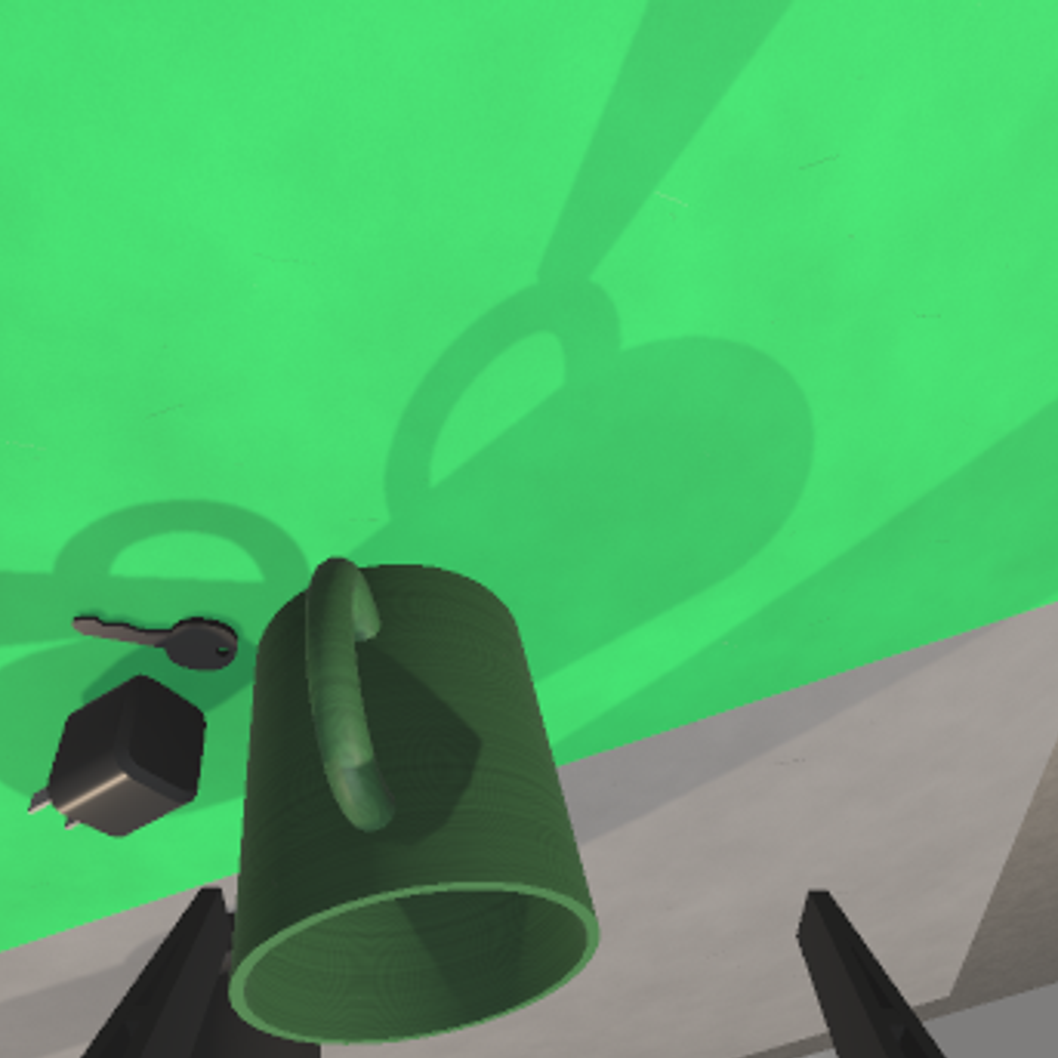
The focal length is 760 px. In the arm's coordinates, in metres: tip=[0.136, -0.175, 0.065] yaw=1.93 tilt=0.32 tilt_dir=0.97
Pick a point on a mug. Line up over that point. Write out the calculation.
Mug: at (408, 840)
Spot straight below the gripper: (440, 530)
Gap right in the image ≈ -0.018 m
Gap up in the image ≈ -0.010 m
Image right, in the arm's axes = (cos(yaw), sin(yaw)) = (cos(1.93), sin(1.93)) = (-0.352, 0.936)
Image up, in the arm's axes = (-sin(yaw), cos(yaw)) = (-0.936, -0.352)
Move = gap right × image right + gap up × image up = -0.018 × (-0.352, 0.936) + (-0.010) × (-0.936, -0.352) = (0.016, -0.013) m
New position = tip + move = (0.136, -0.175) + (0.016, -0.013) = (0.152, -0.188) m
Distance to move = √(0.016² + (-0.013)²) = 0.021 m
Lined up before moving (within 0.02 m)? 0.021 ≥ 0.02, so no
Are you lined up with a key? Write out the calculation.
Key: at (180, 643)
Spot straight below the gripper: (440, 530)
Gap right in the image ≈ -0.080 m
Gap up in the image ≈ -0.028 m
Image right, in the arm's axes = (cos(yaw), sin(yaw)) = (cos(1.93), sin(1.93)) = (-0.352, 0.936)
Image up, in the arm's axes = (-sin(yaw), cos(yaw)) = (-0.936, -0.352)
Move = gap right × image right + gap up × image up = -0.080 × (-0.352, 0.936) + (-0.028) × (-0.936, -0.352) = (0.054, -0.065) m
New position = tip + move = (0.136, -0.175) + (0.054, -0.065) = (0.190, -0.240) m
Distance to move = √(0.054² + (-0.065)²) = 0.085 m
Lined up (within 0.02 m)? 0.085 ≥ 0.02, so no
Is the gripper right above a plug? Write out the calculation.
Plug: at (124, 760)
Spot straight below the gripper: (440, 530)
Gap right in the image ≈ -0.094 m
Gap up in the image ≈ -0.040 m
Image right, in the arm's axes = (cos(yaw), sin(yaw)) = (cos(1.93), sin(1.93)) = (-0.352, 0.936)
Image up, in the arm's axes = (-sin(yaw), cos(yaw)) = (-0.936, -0.352)
Move = gap right × image right + gap up × image up = -0.094 × (-0.352, 0.936) + (-0.040) × (-0.936, -0.352) = (0.071, -0.074) m
New position = tip + move = (0.136, -0.175) + (0.071, -0.074) = (0.207, -0.249) m
Distance to move = √(0.071² + (-0.074)²) = 0.103 m
Lined up (within 0.02 m)? 0.103 ≥ 0.02, so no
